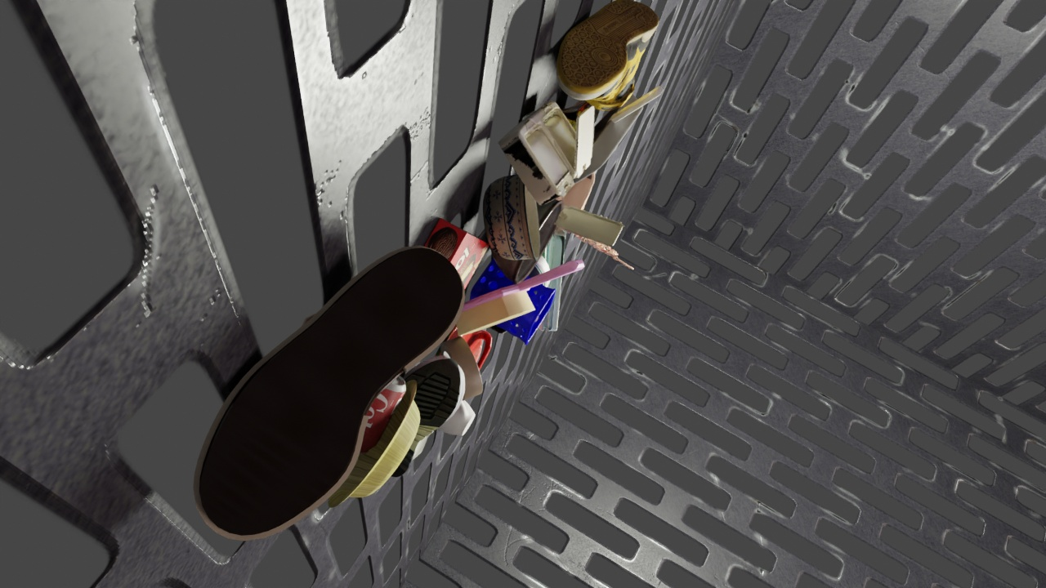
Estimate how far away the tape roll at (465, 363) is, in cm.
113.6
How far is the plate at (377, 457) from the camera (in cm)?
94.5
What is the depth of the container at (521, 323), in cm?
121.3
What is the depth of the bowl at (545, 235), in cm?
112.9
